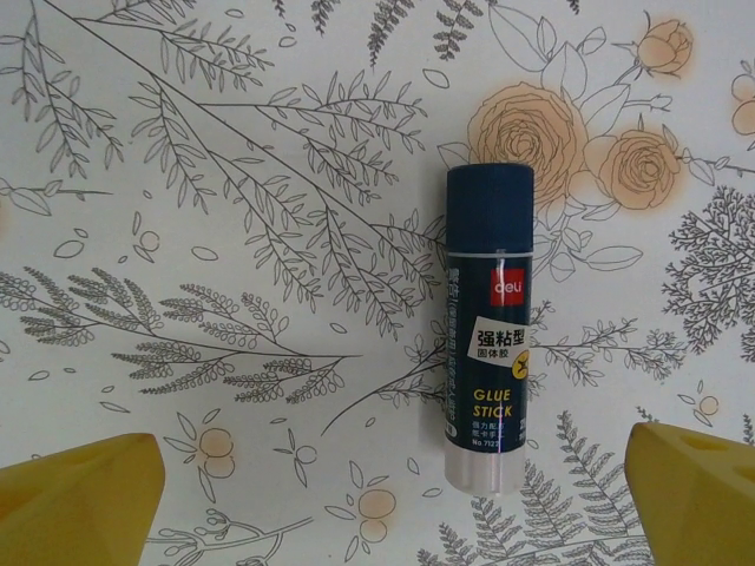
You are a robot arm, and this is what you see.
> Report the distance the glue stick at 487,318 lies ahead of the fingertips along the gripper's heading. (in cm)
4.2 centimeters
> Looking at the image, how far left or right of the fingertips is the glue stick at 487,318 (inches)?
1.1 inches to the right
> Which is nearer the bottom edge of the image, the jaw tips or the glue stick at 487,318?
the jaw tips
